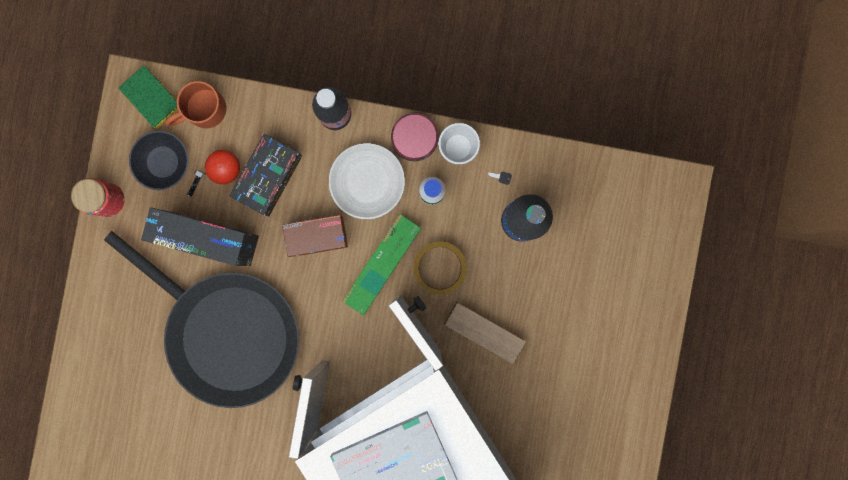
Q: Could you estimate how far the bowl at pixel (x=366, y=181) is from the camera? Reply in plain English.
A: The bowl at pixel (x=366, y=181) sits 2.43 metres from the camera.
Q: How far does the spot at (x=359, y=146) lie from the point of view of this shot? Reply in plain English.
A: The depth at the spot at (x=359, y=146) is 2.40 metres.
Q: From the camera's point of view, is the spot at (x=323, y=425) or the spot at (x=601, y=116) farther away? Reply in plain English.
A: Between the spot at (x=323, y=425) and the spot at (x=601, y=116), the one that lies farther from the camera is the spot at (x=601, y=116).
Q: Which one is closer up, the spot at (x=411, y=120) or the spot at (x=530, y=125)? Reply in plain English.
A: Comparing how far the spot at (x=411, y=120) and the spot at (x=530, y=125) are from the camera, the nearer is the spot at (x=411, y=120).
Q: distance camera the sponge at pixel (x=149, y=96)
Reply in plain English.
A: The image puts the sponge at pixel (x=149, y=96) at a depth of 2.41 metres.
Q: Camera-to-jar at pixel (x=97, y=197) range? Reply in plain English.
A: The camera sees the jar at pixel (x=97, y=197) at a depth of 2.28 metres.
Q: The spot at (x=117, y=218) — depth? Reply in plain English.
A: The spot at (x=117, y=218) lies at roughly 2.43 metres from the camera.
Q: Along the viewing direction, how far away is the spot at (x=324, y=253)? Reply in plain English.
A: The depth of the spot at (x=324, y=253) is 2.43 metres.
